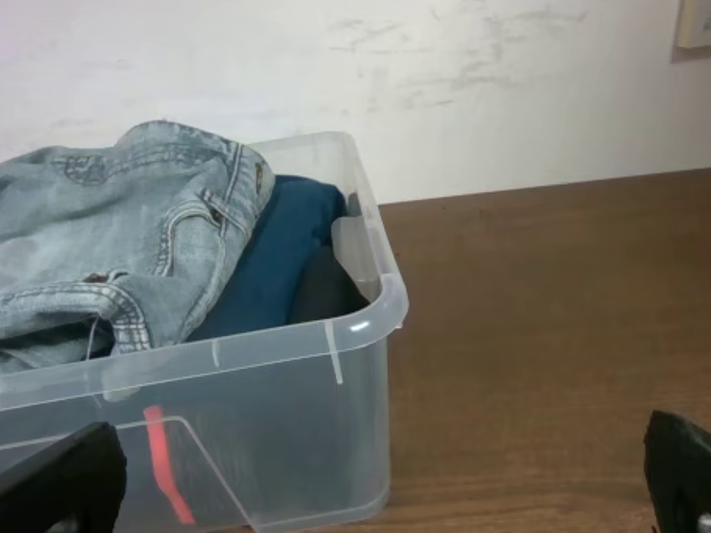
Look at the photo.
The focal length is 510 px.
The spot at pixel (x=613, y=271) appears at a camera distance of 17.1 inches.
Seen from the camera, the spot at pixel (x=177, y=52) lies further off than the spot at pixel (x=578, y=468) by about 11.2 inches.
Along the camera's viewing axis, the spot at pixel (x=664, y=297) is 15.5 inches out.
